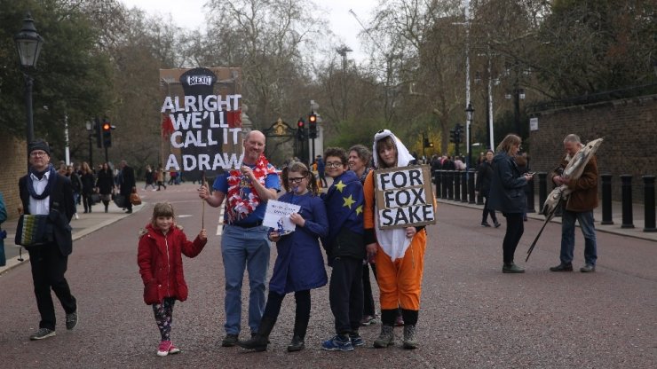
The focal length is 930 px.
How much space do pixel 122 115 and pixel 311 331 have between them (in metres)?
55.4

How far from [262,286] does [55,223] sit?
2.11 metres

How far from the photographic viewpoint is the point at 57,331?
841 cm

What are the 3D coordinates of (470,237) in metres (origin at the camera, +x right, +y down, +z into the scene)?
(2.64, 0.98, 17.23)

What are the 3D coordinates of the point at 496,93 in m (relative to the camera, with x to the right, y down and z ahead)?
(6.56, -3.55, 36.34)

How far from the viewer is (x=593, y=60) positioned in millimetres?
30469

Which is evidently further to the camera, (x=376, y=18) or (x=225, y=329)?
(x=376, y=18)

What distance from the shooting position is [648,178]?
17312mm

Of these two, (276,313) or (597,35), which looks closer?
(276,313)

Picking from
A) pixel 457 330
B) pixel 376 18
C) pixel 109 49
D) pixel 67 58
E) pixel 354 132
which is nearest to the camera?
pixel 457 330

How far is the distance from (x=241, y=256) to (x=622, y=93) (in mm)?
23583

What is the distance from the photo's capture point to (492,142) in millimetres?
41031

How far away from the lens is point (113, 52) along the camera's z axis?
47.4 meters

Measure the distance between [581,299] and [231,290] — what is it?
12.8 feet

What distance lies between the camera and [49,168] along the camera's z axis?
8344 mm

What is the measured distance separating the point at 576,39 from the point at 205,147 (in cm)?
2348

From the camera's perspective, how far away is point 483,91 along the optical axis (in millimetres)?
37875

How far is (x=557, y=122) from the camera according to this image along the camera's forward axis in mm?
32688

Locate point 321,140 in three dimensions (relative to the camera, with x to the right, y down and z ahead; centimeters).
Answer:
(-57, -373, 7906)

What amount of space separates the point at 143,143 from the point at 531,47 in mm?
48613

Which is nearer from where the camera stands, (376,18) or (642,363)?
(642,363)

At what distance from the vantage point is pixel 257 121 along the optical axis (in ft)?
255

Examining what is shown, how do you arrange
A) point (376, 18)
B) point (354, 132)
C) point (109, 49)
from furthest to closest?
point (354, 132) → point (376, 18) → point (109, 49)
